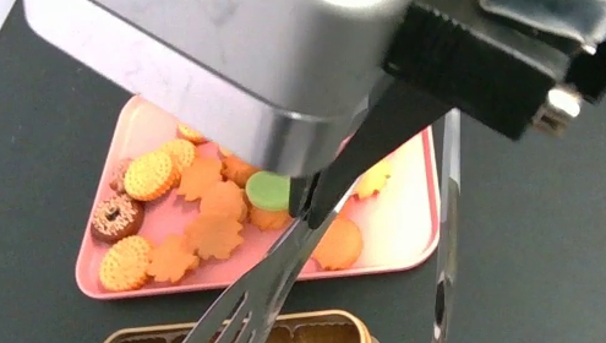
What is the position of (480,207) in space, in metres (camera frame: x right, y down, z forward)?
(0.131, 0.027, 0.385)

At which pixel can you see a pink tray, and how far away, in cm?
(402, 232), 39.4 cm

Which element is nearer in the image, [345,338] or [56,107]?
[345,338]

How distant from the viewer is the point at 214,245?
42.8 centimetres

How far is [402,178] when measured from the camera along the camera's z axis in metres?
0.42

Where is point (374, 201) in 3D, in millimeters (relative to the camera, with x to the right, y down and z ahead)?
(56, 23, 414)

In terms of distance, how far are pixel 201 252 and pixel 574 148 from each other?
29.7 cm

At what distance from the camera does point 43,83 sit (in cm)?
63.7

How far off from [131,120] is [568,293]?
1.400 feet

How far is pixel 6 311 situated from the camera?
0.48m

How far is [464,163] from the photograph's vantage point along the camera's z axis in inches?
16.03

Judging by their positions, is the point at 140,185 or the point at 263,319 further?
the point at 140,185

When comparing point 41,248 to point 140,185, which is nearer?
point 140,185

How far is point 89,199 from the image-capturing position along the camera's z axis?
518 mm

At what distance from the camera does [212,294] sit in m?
0.42

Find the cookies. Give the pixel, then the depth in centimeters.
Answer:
(220, 201), 44.1 centimeters

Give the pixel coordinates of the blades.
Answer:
(218,341)

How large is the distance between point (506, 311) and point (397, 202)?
0.11 metres

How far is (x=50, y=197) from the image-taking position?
0.54m

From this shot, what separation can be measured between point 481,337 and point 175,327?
19.7 cm
